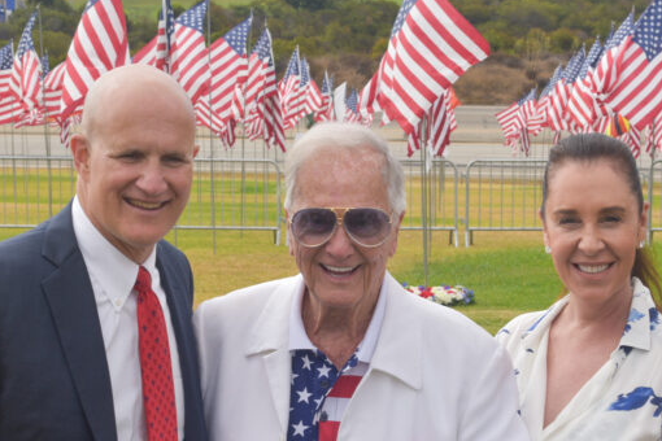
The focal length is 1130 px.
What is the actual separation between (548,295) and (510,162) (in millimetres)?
6368

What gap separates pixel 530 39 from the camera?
76489 mm

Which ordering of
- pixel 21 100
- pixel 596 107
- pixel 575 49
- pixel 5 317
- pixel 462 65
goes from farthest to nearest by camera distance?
pixel 575 49 → pixel 21 100 → pixel 596 107 → pixel 462 65 → pixel 5 317

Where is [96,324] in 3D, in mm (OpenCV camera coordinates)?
(-540, 241, 2603)

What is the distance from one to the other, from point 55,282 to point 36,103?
3949 centimetres

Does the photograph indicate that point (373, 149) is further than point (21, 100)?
No

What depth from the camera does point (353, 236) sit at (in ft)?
8.79

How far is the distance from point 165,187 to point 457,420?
897 mm

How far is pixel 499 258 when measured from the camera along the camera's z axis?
18.8 m

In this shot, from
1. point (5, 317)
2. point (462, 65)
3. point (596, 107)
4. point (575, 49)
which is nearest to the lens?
point (5, 317)

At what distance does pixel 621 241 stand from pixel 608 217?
72 mm

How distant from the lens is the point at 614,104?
19.3 m

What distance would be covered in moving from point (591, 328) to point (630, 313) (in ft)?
0.42

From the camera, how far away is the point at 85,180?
2784mm

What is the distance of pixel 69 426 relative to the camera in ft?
8.16

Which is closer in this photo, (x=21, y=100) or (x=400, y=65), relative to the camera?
(x=400, y=65)

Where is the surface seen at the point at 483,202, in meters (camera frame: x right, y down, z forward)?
(3.90, -0.44, 28.89)

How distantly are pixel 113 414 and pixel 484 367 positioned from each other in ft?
2.88

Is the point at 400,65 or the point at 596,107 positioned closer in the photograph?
the point at 400,65

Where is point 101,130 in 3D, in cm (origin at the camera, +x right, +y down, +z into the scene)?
(-55, -21, 274)

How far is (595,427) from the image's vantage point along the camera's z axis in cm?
268

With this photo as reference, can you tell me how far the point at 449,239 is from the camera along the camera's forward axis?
21.9 m

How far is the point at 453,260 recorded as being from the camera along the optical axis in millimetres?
18999
